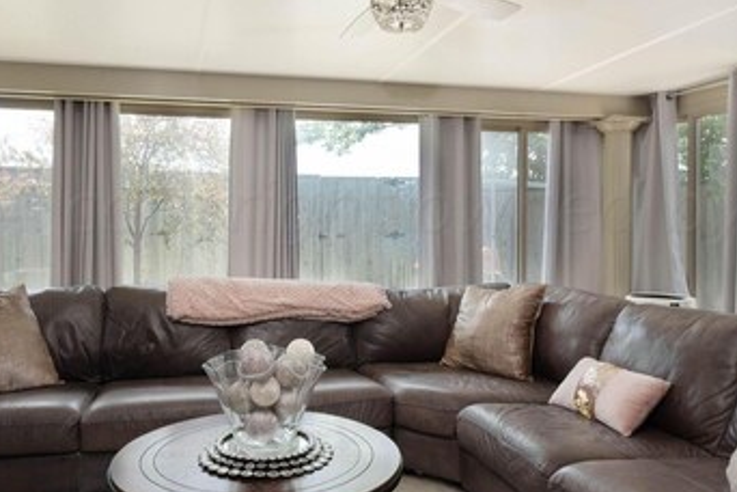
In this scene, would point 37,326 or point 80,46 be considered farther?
point 80,46

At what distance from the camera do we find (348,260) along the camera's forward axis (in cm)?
526

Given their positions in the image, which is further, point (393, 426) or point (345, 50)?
point (345, 50)

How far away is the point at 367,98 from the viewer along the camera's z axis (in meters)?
4.93

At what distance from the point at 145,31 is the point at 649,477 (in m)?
3.19

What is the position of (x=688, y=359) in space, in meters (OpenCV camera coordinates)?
(1.22, 0.43, 2.61)

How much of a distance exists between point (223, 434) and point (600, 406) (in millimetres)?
1465

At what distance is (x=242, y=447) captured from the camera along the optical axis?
2198mm

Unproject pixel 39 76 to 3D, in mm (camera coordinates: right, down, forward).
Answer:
(-2183, -1126, 4343)

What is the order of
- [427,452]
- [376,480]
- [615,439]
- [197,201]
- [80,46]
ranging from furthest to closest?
[197,201] > [80,46] > [427,452] > [615,439] > [376,480]

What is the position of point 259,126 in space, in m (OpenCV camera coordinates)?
(-0.81, -0.89, 4.91)

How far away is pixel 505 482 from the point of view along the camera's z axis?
261cm

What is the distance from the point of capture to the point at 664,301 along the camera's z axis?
4791 mm

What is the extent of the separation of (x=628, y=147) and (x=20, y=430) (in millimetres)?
4936

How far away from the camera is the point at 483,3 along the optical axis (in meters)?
2.67

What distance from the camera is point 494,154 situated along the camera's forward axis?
5.60m

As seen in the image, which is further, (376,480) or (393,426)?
(393,426)

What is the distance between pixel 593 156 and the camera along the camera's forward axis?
5691 millimetres

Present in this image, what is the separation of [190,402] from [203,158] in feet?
7.99

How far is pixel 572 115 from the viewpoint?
540 centimetres

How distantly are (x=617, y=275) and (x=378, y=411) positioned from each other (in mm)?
3318

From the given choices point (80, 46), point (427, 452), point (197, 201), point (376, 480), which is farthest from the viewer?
point (197, 201)

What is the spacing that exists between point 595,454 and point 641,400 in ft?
1.17
